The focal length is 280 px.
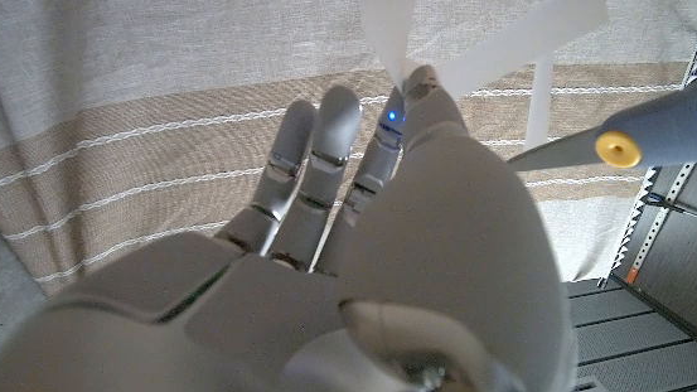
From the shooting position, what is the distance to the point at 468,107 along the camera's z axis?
2.096 feet

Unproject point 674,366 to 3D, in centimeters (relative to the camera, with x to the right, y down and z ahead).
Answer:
(172.2, 83.0, 130.7)

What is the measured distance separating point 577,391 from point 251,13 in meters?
1.917

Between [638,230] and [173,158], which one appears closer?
[173,158]

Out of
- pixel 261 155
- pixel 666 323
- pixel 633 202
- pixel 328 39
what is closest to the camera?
pixel 328 39

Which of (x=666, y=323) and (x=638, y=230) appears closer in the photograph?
(x=666, y=323)

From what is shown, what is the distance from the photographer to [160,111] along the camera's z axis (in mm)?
587

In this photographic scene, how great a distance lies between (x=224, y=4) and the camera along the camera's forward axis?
535mm

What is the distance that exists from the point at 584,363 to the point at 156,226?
6.492 ft

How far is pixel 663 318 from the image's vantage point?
1531 millimetres

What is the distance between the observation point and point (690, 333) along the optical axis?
142.4 cm

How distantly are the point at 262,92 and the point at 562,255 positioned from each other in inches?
37.63

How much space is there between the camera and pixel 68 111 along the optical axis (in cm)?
57.5

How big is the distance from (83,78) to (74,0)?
0.114 m

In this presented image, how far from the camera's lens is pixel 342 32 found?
56.5cm

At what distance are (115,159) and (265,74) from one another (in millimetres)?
343

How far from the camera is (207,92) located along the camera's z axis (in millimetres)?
583

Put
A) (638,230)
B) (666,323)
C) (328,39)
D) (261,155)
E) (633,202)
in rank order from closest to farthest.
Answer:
(328,39)
(261,155)
(633,202)
(666,323)
(638,230)

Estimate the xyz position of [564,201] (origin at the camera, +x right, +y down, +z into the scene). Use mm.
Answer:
(617, 14, 750)

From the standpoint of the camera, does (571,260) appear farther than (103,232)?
Yes

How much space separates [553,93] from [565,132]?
105 millimetres

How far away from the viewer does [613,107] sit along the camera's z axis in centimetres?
66.2

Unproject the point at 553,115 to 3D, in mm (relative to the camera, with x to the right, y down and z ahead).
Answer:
(509, -184, 658)
